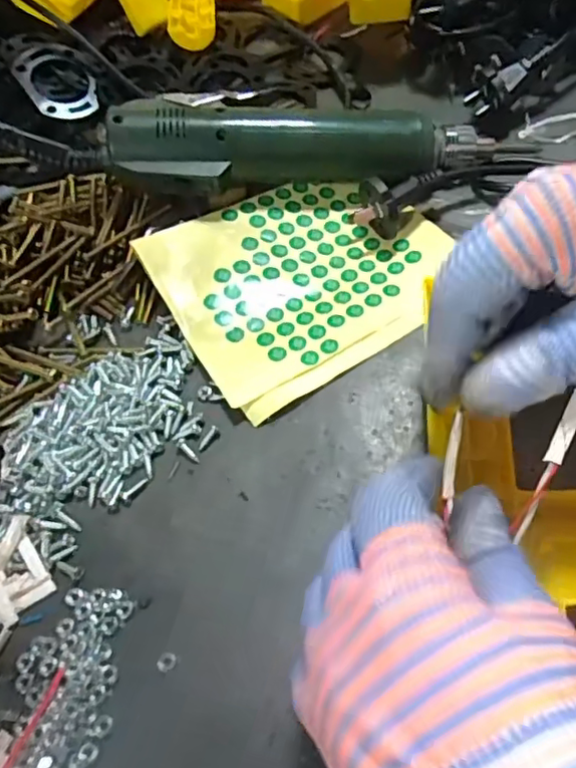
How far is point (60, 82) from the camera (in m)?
0.417
